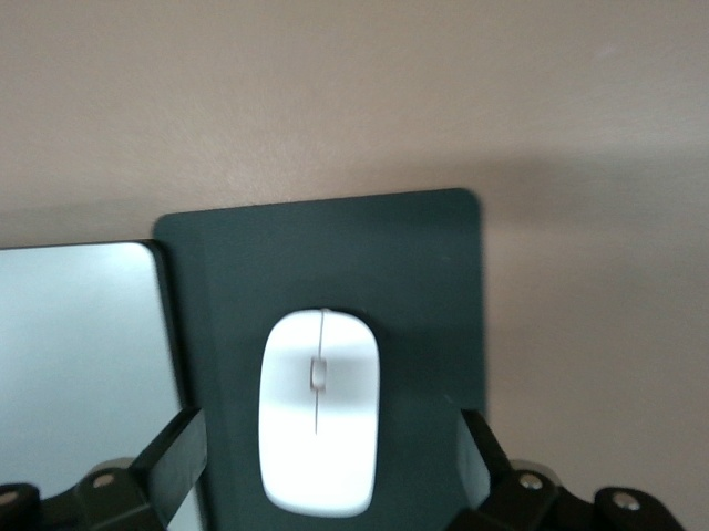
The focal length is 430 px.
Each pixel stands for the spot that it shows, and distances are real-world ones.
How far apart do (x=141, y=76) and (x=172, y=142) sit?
0.031m

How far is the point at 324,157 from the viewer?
196 mm

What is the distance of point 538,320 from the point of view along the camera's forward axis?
0.205m

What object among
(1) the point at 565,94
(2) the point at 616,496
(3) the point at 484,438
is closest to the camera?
(2) the point at 616,496

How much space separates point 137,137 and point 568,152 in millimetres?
197

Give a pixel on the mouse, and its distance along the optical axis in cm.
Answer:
[320,410], 20.5 cm

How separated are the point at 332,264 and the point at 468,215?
0.067 meters

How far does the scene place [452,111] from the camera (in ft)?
0.619

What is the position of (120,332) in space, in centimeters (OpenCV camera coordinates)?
(-11.5, 3.0, 20.7)

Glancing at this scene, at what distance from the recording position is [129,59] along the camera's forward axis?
0.630 feet

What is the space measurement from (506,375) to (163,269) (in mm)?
175

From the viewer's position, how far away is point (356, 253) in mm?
203

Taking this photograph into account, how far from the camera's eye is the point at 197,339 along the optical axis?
21.7 cm

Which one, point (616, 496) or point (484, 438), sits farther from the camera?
point (484, 438)

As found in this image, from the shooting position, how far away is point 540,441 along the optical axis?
0.218m

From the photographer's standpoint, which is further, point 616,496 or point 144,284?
point 144,284

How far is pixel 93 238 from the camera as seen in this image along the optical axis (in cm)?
21.0

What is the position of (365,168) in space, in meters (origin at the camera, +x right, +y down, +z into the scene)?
(0.003, -0.046, 0.196)
